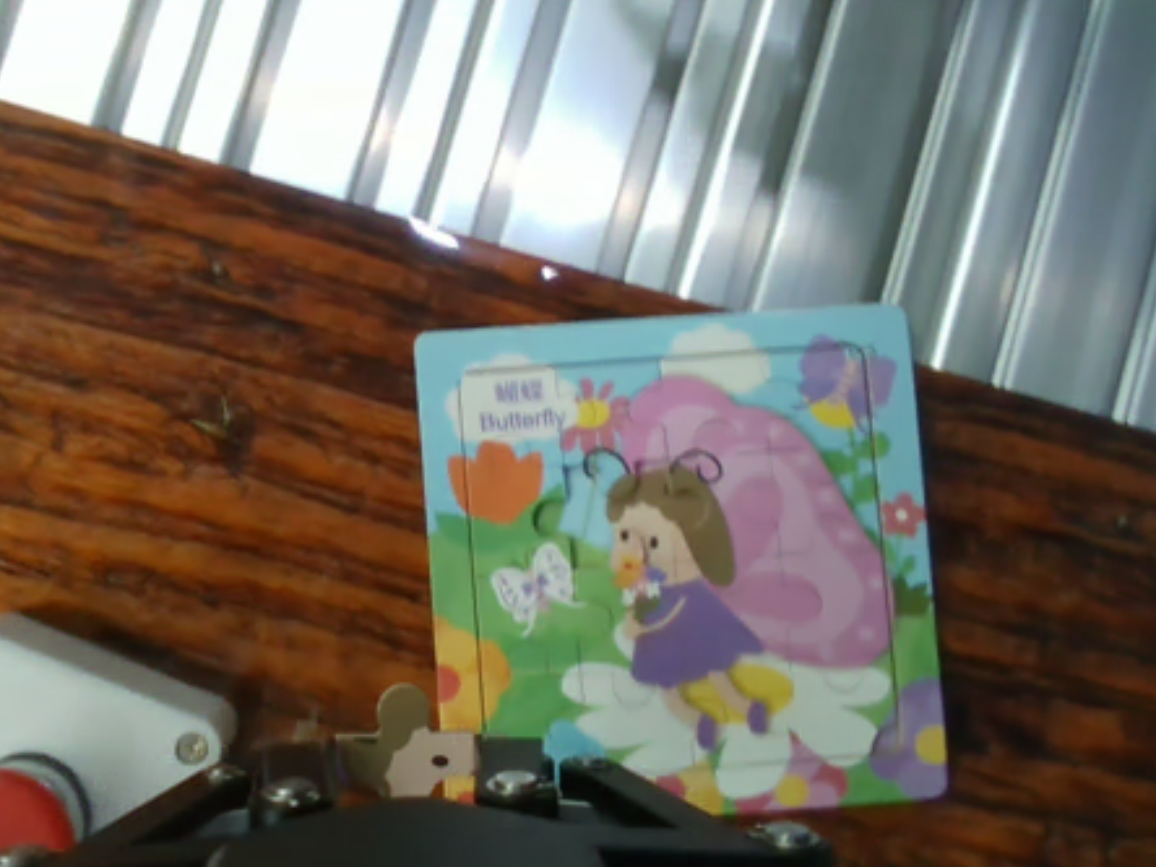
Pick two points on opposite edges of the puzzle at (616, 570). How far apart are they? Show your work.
Actual size ≈ 14.8 cm
Edge pixels: (434, 583), (927, 549)
Size in the image = √((927 - 434)² + (583 - 549)²) = 494 px
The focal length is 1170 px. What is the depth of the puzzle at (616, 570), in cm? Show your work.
Depth = focal length · actual size / size in the image = 1170 · 14.8 / 494 = 35.1 cm
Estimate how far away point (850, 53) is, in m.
0.366
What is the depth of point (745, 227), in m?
0.362
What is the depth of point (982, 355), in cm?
36.2
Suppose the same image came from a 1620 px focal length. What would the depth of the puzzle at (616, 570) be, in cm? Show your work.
Depth = focal length · actual size / size in the image = 1620 · 14.8 / 494 = 48.5 cm
